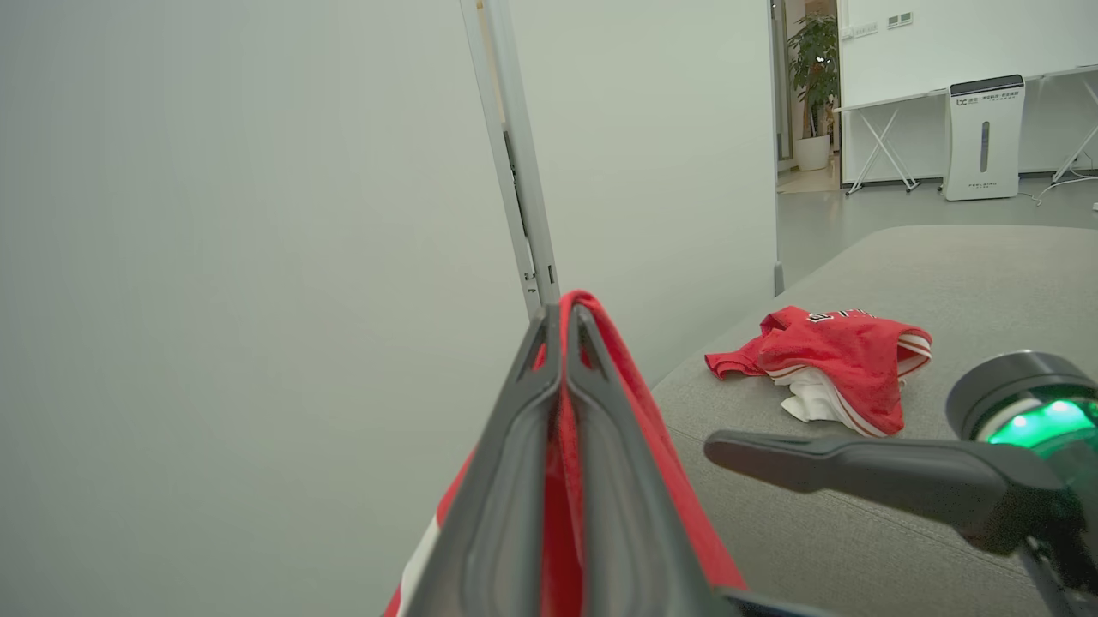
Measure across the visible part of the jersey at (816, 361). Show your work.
True size ~ 12.4 cm
Edge pixels: (800, 420), (831, 311)
Apparent size = sqrt((831 - 800)**2 + (420 - 311)**2) = 113 px
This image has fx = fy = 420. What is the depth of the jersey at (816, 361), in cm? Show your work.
Distance from the camera = focal length * true size / apparent size = 420 * 12.4 / 113 = 46.1 cm
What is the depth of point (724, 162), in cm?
112.2
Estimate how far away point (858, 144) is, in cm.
352.8
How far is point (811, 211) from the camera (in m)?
3.326
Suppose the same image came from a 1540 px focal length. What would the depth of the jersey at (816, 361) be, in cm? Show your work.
Distance from the camera = focal length * true size / apparent size = 1540 * 12.4 / 113 = 169.0 cm
